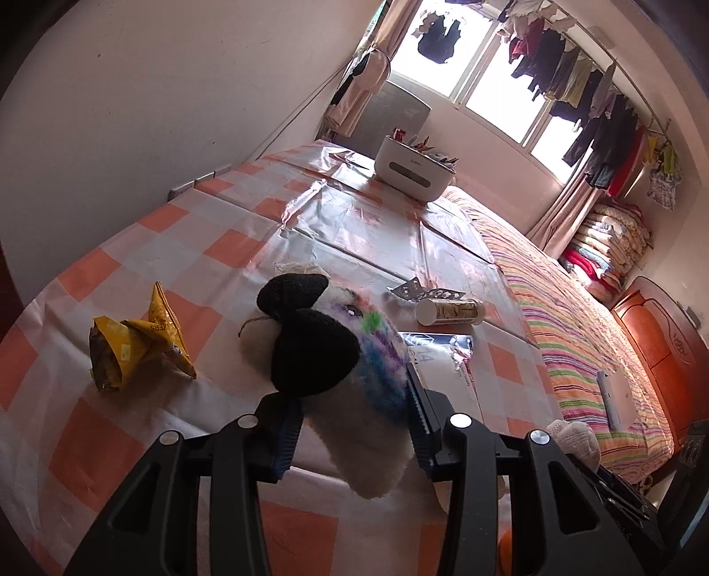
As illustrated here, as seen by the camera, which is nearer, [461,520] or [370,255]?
[461,520]

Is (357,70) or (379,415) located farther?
(357,70)

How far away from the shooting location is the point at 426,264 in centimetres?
39.9

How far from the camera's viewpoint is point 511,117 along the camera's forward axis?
5.945 feet

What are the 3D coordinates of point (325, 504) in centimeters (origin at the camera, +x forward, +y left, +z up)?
(12.2, 1.7, -11.5)

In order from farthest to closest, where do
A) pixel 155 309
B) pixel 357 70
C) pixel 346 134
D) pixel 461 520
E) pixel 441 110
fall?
pixel 441 110, pixel 346 134, pixel 357 70, pixel 155 309, pixel 461 520

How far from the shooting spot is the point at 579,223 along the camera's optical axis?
196.0 centimetres

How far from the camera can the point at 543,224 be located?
224.0cm

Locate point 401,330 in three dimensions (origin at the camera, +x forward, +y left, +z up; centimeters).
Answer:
(26.4, -4.6, -2.9)

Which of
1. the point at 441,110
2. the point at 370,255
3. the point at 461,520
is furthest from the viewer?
the point at 441,110

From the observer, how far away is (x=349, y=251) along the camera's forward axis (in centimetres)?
33.1

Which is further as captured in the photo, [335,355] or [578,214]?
[578,214]

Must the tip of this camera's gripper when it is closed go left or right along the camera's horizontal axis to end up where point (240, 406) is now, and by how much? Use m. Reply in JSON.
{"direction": "left", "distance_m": 0.068}

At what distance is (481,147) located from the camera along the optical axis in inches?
81.13

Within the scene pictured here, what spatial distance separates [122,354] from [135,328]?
0.050 feet

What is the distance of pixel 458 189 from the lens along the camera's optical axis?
1269mm

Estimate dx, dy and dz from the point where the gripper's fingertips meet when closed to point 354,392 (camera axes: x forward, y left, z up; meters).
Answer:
(-0.039, 0.000, 0.003)

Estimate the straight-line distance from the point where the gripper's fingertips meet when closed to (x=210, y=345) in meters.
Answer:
0.10

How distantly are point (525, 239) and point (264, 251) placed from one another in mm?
1366

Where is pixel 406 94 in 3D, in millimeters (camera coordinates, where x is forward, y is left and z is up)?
(1498, -370, 1465)

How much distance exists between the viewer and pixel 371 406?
94 millimetres

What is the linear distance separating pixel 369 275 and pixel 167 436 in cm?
26.8

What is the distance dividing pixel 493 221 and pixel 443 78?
1.84m

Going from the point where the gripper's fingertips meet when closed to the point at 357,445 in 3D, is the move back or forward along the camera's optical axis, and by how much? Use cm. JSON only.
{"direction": "back", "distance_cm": 3.5}

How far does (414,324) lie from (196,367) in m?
0.21

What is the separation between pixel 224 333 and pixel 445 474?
167mm

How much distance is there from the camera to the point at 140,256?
18.3cm
